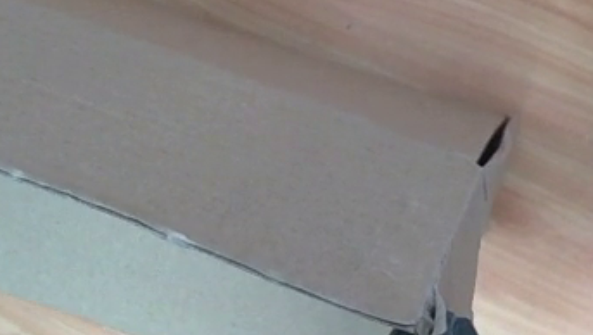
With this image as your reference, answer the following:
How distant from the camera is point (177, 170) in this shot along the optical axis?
0.16 m

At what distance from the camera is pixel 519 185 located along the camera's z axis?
33.4cm

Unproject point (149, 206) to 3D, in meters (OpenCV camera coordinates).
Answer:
(-0.027, 0.008, 0.148)

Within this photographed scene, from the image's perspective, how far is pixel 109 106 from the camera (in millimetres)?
169

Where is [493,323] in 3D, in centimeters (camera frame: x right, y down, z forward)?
(9.4, 7.4, 33.9)

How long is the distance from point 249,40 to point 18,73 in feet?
0.64

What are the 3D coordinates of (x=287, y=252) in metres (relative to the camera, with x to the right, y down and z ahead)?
(-0.001, 0.016, 0.138)

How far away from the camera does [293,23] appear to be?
368 millimetres

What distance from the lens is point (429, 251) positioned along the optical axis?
135mm

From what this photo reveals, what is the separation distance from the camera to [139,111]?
0.17 m

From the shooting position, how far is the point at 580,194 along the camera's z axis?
0.33 metres

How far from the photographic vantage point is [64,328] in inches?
16.40

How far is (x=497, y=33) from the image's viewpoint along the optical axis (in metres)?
0.34
